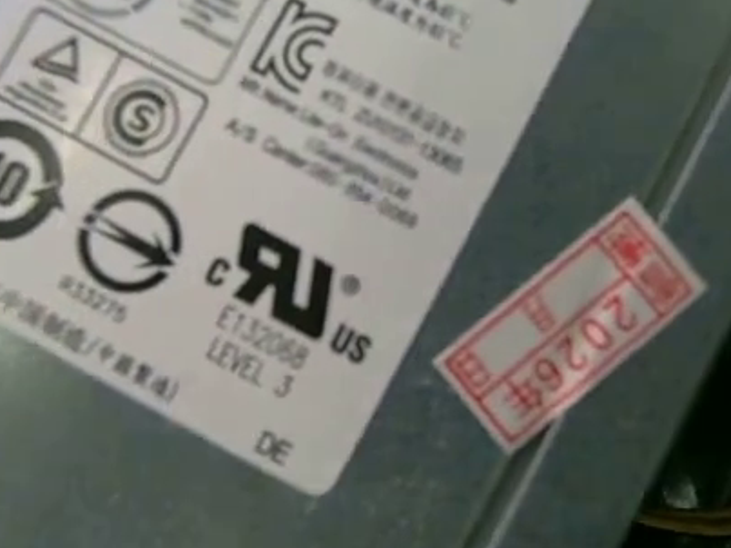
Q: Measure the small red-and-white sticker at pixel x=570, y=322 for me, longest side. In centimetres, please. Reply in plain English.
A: 1.5 centimetres or so.
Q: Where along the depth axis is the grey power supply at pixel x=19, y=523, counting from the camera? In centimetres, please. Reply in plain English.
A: Estimated at 4.0 centimetres.
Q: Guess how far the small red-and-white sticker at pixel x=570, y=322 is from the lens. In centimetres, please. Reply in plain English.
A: Close to 4.1 centimetres.
